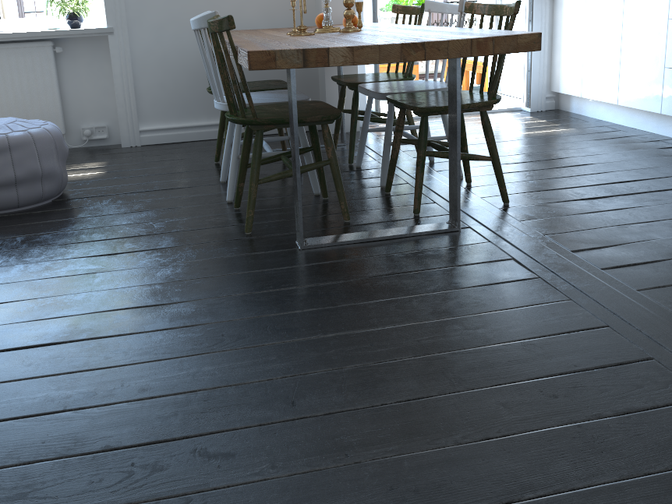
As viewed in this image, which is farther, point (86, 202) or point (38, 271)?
point (86, 202)

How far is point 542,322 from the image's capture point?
187 centimetres

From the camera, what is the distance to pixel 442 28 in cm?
297

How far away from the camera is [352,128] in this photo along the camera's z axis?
3.63m

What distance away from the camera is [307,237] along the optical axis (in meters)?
2.59

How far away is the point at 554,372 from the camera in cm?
163

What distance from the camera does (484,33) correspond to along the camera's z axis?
2.42m

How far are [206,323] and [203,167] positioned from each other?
1993mm

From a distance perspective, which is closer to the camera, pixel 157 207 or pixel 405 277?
pixel 405 277

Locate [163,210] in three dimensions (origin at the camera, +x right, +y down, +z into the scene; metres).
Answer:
(-0.76, -0.18, 3.00)

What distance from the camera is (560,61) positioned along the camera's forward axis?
4.84 meters

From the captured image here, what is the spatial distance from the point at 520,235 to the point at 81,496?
5.67 ft

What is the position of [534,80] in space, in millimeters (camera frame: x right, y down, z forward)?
(1444, -1246, 4933)

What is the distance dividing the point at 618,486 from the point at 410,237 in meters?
1.37

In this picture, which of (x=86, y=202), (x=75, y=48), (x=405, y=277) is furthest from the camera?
(x=75, y=48)

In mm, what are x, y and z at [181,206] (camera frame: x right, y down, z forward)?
(-693, -202, 3053)

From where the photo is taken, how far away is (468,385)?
1.59m

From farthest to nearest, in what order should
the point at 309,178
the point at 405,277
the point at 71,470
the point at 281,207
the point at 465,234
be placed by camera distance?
the point at 309,178, the point at 281,207, the point at 465,234, the point at 405,277, the point at 71,470

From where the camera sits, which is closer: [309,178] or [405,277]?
[405,277]

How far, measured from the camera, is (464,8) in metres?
3.03

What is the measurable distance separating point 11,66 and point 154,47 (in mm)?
884

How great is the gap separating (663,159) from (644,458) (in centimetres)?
256

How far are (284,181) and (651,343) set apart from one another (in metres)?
2.04
